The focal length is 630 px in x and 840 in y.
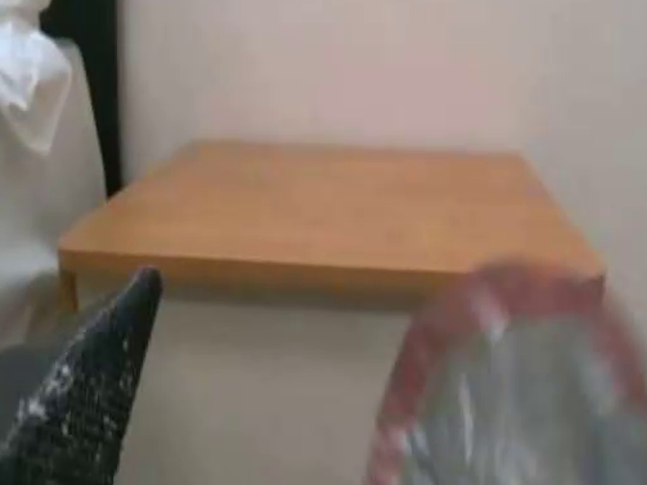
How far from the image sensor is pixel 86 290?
1.597ft

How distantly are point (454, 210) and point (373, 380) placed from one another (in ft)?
0.484

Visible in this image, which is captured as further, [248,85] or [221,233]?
[248,85]

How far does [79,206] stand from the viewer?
2.143 feet

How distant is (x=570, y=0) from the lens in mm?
709

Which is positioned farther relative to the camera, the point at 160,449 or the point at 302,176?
the point at 302,176

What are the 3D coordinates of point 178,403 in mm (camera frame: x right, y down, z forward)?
(-112, 95, 500)

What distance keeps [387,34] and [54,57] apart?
363 millimetres

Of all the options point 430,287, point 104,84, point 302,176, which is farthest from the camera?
point 104,84

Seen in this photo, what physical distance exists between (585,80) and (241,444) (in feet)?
1.682

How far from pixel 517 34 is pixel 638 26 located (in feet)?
0.460

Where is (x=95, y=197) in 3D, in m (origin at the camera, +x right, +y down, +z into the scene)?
(-0.247, -0.037, 0.702)

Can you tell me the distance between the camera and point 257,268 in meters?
0.453

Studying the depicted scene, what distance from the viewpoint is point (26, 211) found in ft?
1.870

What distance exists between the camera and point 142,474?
51.7cm

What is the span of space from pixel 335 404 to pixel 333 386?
0.037 ft

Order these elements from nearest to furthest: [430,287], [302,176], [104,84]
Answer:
[430,287] → [302,176] → [104,84]

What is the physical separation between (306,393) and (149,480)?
14.3cm

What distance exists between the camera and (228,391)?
493 mm

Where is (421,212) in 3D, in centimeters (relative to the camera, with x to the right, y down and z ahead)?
(8.7, -1.9, 55.2)

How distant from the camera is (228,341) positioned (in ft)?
1.589

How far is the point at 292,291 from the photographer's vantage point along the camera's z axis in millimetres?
468
